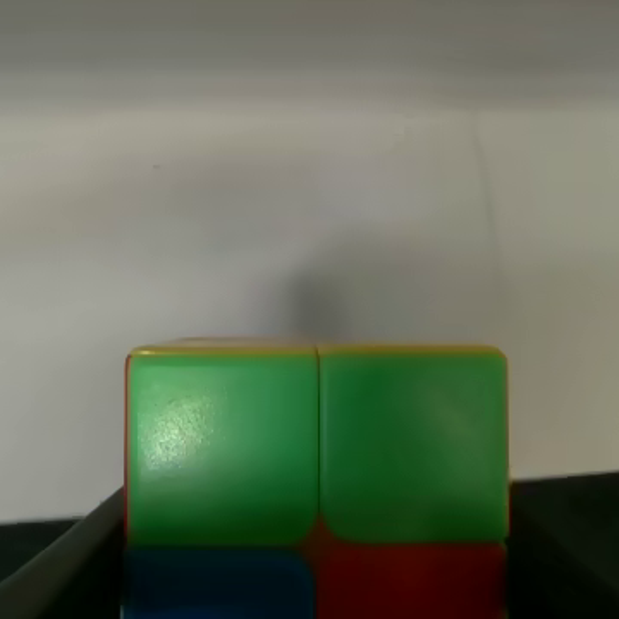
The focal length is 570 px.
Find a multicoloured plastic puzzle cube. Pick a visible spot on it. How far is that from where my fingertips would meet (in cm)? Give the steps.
Where the fingertips would meet: pixel (318, 488), depth: about 9.9 cm
Multicoloured plastic puzzle cube: pixel (317, 453), depth: about 7.8 cm
Ahead = object depth - fingertip depth = 7.8 - 9.9 = -2.1 cm
Right of the fingertips: about 0.0 cm
Down from the fingertips: about -1.1 cm
Total distance = sqrt(ahead^2 + right^2 + down^2) = sqrt((-2.1)^2 + 0.0^2 + (-1.1)^2) = 2.4 cm
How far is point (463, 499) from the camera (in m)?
0.079
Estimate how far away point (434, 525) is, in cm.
7.8
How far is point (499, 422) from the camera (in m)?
0.080
